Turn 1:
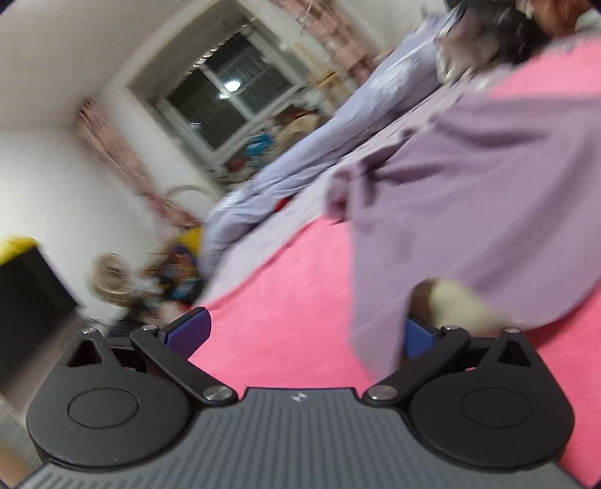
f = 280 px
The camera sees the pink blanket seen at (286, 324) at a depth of one foot.
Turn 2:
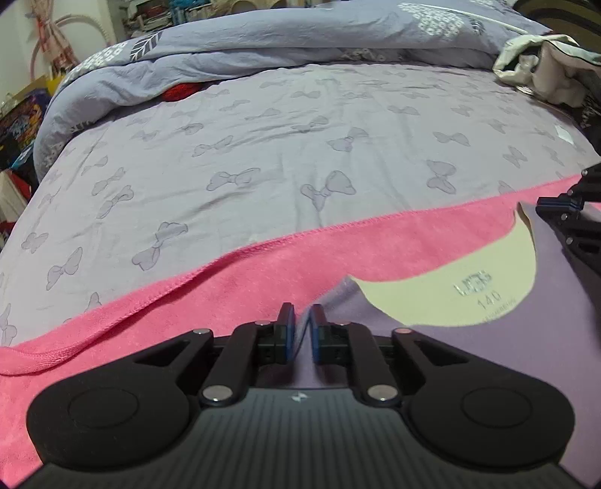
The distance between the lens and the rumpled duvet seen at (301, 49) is two feet.
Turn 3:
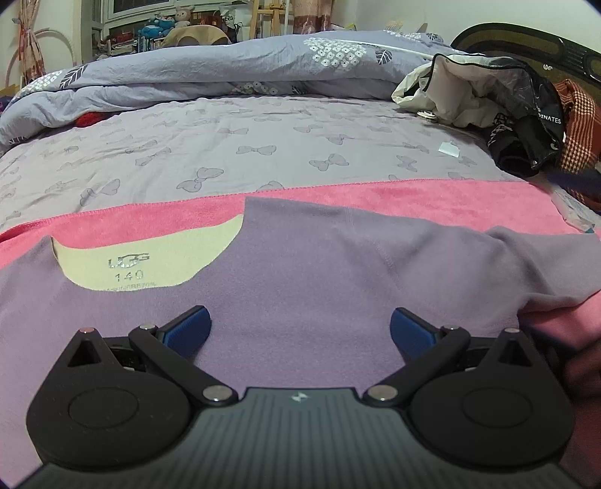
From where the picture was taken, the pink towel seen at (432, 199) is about one foot away.
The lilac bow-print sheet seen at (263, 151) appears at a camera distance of one foot.
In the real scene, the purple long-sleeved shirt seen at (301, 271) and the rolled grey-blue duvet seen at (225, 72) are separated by two feet, point to point.
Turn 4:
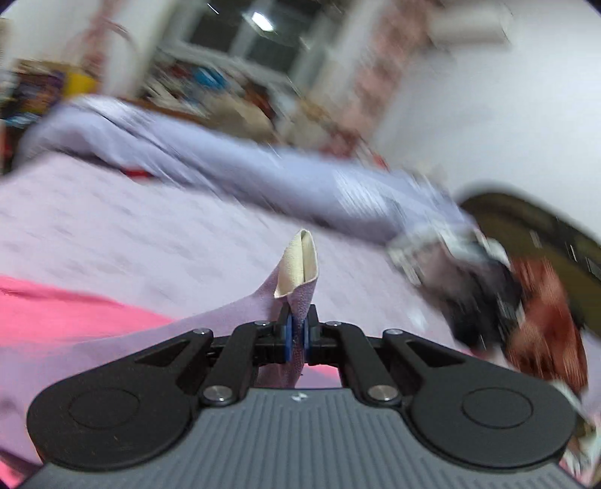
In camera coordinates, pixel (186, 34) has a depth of seven feet.
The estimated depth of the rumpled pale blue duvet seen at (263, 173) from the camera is three feet.
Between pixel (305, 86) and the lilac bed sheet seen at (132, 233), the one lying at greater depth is pixel (305, 86).
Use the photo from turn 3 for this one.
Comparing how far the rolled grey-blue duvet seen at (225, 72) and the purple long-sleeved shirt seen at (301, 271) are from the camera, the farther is the rolled grey-blue duvet.
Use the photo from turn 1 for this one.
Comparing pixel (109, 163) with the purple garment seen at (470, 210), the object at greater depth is pixel (109, 163).
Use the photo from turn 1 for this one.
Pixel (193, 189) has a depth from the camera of eight feet.
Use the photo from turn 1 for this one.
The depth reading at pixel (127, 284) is four feet.
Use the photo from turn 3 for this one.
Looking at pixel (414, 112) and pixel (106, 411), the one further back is pixel (414, 112).
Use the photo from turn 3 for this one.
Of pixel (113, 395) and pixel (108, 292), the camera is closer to pixel (113, 395).
